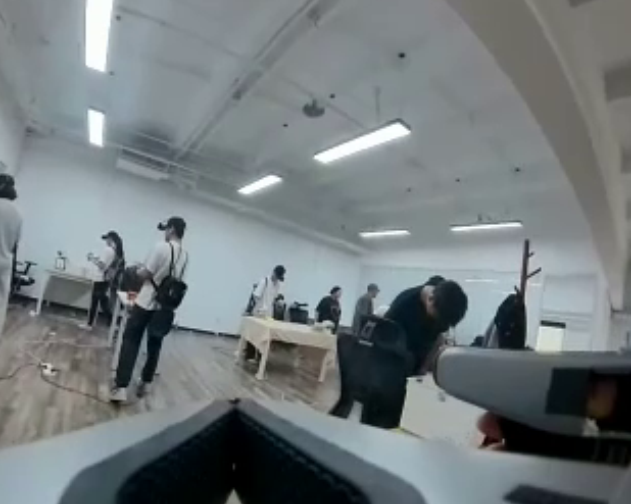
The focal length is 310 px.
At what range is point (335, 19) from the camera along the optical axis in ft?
7.455

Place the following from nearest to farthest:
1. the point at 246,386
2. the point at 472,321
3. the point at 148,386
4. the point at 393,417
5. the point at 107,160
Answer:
the point at 393,417 → the point at 148,386 → the point at 246,386 → the point at 107,160 → the point at 472,321

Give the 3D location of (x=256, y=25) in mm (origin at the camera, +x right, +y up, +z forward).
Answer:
(-406, 1953, 2244)

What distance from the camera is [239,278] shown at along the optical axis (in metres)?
5.679

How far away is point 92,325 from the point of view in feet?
11.769

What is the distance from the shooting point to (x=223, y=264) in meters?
5.478

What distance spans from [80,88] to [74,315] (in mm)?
3385

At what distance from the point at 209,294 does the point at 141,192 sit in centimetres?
222.2

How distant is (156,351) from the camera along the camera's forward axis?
7.688 feet

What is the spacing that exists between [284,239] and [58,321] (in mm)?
4321

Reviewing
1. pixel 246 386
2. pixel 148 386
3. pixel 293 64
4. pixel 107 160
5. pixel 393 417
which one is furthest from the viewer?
pixel 107 160

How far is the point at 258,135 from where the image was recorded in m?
4.321

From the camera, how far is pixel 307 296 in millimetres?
6501

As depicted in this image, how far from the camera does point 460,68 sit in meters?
2.710

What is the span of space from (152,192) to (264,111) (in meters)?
2.453

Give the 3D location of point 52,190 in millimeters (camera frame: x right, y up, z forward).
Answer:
(-4038, 997, 3567)

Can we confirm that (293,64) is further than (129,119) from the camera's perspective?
No

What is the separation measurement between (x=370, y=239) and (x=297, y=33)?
4.690 metres

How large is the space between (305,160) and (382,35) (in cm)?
268.7

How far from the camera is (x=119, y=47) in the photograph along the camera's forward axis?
2.305 meters

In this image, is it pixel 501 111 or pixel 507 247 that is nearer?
pixel 501 111

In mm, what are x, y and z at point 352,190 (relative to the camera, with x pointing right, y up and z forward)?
(729, 1183, 6017)

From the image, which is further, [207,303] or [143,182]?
[207,303]
